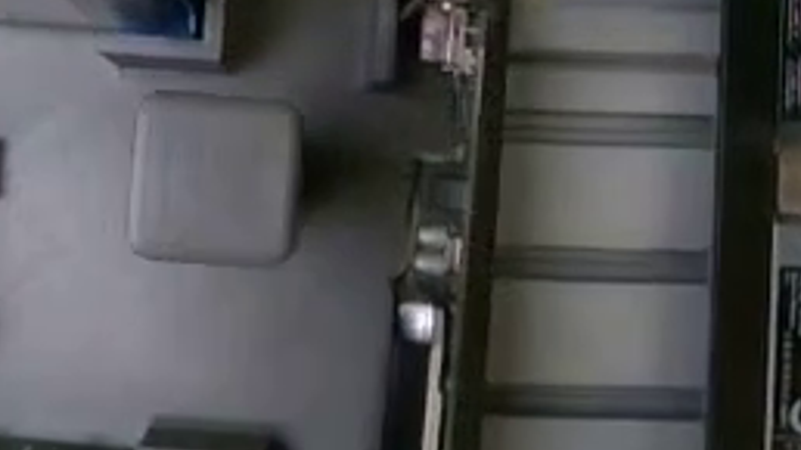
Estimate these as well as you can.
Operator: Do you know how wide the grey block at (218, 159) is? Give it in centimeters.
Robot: 2.7 centimeters
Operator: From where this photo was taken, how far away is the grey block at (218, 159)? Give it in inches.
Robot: 8.1 inches
